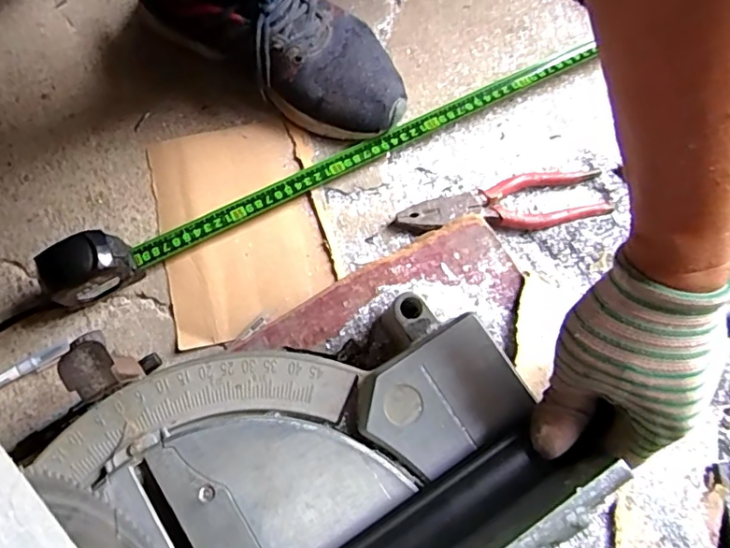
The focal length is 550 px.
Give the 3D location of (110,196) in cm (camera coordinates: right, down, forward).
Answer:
(-23.5, -7.1, 49.8)

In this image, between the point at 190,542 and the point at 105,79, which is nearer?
the point at 190,542

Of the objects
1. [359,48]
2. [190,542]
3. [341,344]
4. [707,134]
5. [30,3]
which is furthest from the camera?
[30,3]

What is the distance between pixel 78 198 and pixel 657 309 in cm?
47.3

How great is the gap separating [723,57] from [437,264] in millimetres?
263

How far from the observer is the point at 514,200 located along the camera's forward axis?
0.518m

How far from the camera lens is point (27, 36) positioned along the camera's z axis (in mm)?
538

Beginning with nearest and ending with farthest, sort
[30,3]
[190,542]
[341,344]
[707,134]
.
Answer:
[707,134]
[190,542]
[341,344]
[30,3]

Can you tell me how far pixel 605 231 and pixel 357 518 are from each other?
0.337m

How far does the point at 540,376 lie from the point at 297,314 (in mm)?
200

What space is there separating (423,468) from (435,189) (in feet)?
0.861

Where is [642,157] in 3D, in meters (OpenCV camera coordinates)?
(0.132, -0.055, 0.267)

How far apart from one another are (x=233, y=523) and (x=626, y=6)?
344 mm

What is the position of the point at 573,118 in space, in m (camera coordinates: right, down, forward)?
(0.202, -0.151, 0.544)

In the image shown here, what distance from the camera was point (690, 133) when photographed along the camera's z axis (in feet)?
0.803

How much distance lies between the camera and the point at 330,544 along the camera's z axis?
33.8cm

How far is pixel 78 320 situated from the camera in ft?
1.529

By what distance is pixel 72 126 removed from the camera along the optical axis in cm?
51.5

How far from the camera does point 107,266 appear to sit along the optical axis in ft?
1.411

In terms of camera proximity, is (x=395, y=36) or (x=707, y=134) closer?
(x=707, y=134)

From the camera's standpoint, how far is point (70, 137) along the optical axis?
1.682ft

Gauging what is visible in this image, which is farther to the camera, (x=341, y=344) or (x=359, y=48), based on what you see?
(x=359, y=48)

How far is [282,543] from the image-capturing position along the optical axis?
33.6cm
